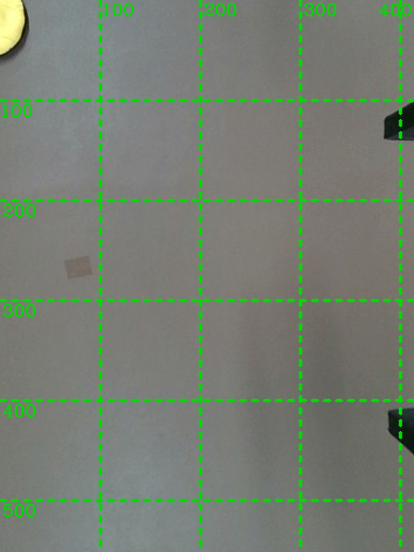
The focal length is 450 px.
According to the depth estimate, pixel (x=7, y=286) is 551 mm from the camera.
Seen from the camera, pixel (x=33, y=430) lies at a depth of 568 mm.
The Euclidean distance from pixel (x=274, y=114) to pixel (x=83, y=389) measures 421 mm.
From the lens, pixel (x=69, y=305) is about 561 mm away.
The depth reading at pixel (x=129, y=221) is 561 mm.
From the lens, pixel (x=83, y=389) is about 571 mm away.
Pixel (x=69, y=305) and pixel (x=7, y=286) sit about 76 mm from each other.
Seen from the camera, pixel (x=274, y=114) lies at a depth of 572 mm.
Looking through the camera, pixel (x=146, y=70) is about 549 mm away.
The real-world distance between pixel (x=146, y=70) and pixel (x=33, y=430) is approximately 463 mm.
